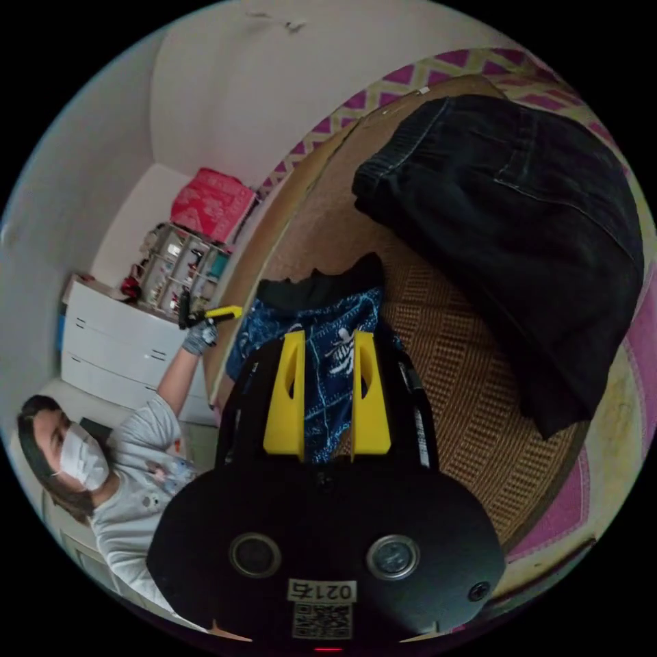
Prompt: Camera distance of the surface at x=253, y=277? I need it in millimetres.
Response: The surface at x=253, y=277 sits about 816 millimetres away.

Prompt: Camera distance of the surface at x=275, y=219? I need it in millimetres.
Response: The surface at x=275, y=219 sits about 984 millimetres away.

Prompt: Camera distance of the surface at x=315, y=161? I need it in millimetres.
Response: The surface at x=315, y=161 sits about 965 millimetres away.

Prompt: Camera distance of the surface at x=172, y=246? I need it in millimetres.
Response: The surface at x=172, y=246 sits about 1989 millimetres away.

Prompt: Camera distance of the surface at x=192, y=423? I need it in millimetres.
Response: The surface at x=192, y=423 sits about 2126 millimetres away.

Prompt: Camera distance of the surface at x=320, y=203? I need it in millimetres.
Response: The surface at x=320, y=203 sits about 573 millimetres away.

